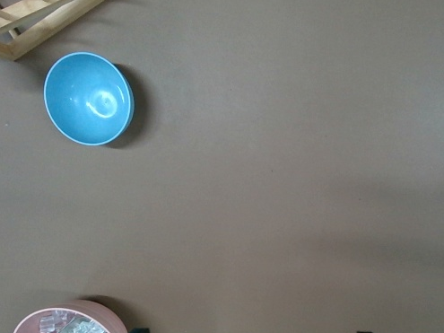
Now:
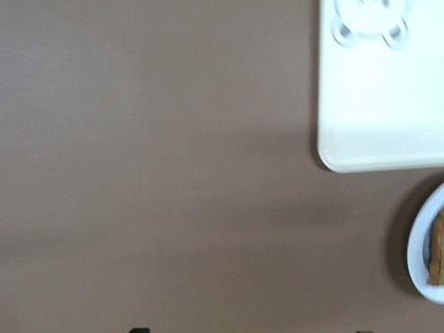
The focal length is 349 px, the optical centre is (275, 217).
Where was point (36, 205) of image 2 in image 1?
[258, 191]
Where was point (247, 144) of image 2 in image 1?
[403, 174]
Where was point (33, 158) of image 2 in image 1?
[265, 161]
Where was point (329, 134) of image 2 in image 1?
out of view
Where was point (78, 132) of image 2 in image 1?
[295, 149]
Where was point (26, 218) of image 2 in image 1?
[250, 198]
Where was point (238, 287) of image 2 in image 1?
[372, 279]
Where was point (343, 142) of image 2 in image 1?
out of view
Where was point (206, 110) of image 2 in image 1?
[380, 146]
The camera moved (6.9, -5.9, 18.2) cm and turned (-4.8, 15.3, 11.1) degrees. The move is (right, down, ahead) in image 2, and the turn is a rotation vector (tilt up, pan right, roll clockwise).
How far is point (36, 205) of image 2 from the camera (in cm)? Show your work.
In image 1: (258, 191)
Lens distortion: small
Without the rotation = (258, 191) rotated by (4.8, -15.3, -11.1) degrees = (153, 173)
Parallax in x = 153 − 36 = 117 px
Pixels from centre = 153 − 275 = -122 px
Depth = (focal length × move right − pixels from centre × move ahead) / parallax = (349 × 6.9 − (-122) × 18.2) / 117 = (2408.1 − (-2220.4)) / 117 = 4628.5 / 117 = 39.6 cm
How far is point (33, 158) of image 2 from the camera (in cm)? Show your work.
In image 1: (265, 161)
Lens distortion: small
Without the rotation = (265, 161) rotated by (4.8, -15.3, -11.1) degrees = (154, 140)
Parallax in x = 154 − 33 = 121 px
Pixels from centre = 154 − 275 = -121 px
Depth = (focal length × move right − pixels from centre × move ahead) / parallax = (349 × 6.9 − (-121) × 18.2) / 121 = (2408.1 − (-2202.2)) / 121 = 4610.3 / 121 = 38.1 cm
